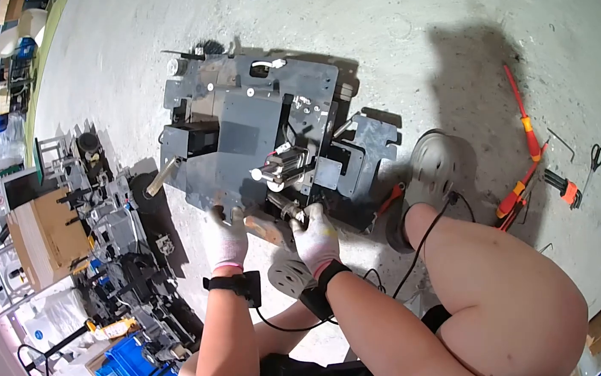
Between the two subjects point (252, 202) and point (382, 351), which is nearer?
point (382, 351)

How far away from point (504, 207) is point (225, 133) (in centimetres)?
71.7

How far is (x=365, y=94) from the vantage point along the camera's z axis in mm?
615

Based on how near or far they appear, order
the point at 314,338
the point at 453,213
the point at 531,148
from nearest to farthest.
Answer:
the point at 531,148
the point at 453,213
the point at 314,338

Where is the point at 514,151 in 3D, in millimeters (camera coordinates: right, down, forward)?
(536, -103, 488)

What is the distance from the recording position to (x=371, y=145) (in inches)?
21.87

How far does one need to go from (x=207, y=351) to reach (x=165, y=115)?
0.881 m

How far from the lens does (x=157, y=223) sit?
1.045 meters

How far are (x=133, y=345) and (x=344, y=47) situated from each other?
5.727 ft

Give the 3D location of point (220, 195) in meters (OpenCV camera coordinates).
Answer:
(-0.206, 0.018, 0.650)

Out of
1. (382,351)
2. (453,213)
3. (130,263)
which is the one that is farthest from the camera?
(130,263)

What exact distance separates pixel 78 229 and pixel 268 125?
1.762m

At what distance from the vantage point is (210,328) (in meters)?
0.342

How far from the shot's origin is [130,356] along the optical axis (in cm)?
109.8

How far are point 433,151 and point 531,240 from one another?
40.6 cm

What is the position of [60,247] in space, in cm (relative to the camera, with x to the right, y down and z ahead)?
(-170.0, 37.8, 123.4)

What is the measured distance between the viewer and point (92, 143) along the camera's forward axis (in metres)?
1.141

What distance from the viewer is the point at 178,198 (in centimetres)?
97.6

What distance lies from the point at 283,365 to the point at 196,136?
537 mm

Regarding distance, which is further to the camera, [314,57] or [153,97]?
[153,97]

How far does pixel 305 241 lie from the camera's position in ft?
1.627

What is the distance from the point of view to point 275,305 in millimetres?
904

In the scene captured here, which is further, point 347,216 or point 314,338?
point 314,338
